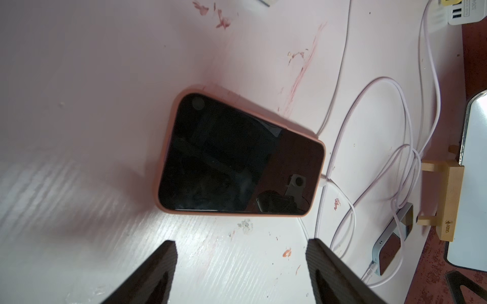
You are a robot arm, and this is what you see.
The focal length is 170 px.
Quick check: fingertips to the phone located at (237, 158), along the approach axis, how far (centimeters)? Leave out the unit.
5.0

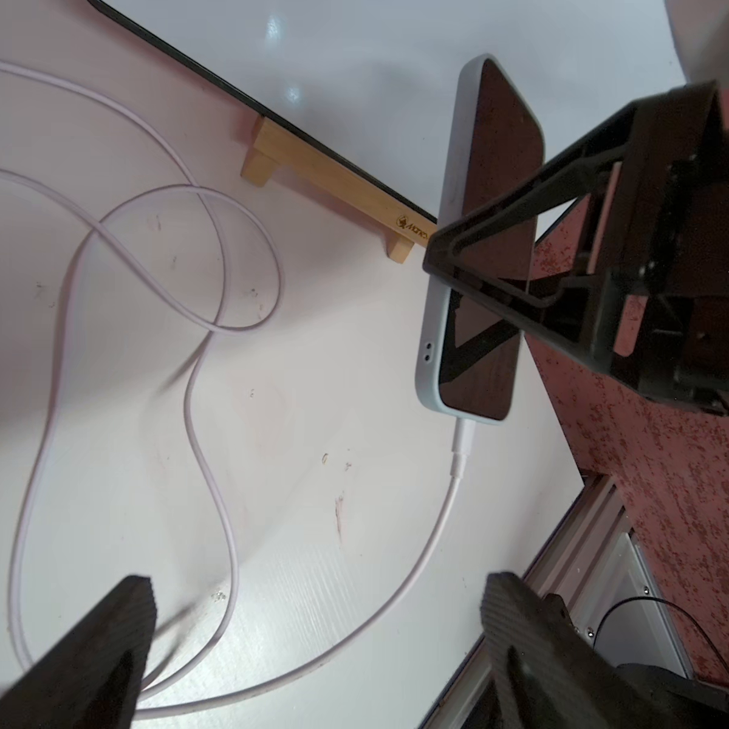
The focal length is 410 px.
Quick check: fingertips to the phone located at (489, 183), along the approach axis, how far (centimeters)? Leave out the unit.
13.8

